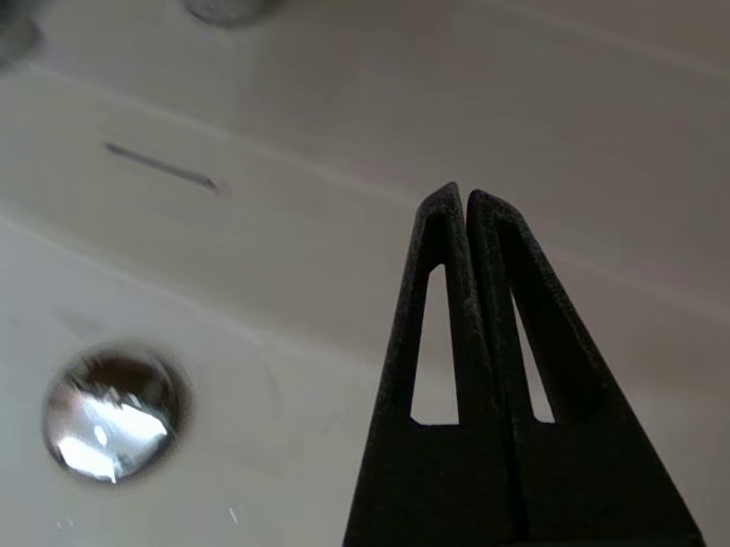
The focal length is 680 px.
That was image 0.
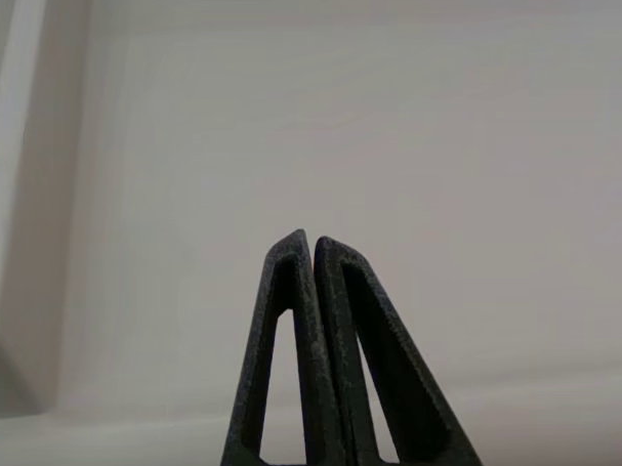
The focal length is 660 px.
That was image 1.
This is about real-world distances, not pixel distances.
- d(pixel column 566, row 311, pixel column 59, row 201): 21.9 centimeters
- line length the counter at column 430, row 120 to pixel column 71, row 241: 19.5 centimeters
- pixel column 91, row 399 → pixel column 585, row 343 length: 19.5 centimeters
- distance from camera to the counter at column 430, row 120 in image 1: 36.1 centimeters
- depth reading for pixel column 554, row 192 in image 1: 32.6 centimeters
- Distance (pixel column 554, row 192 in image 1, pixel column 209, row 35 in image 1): 21.9 centimeters
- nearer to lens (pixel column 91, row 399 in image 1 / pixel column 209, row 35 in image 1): pixel column 91, row 399 in image 1
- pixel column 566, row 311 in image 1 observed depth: 27.8 centimeters
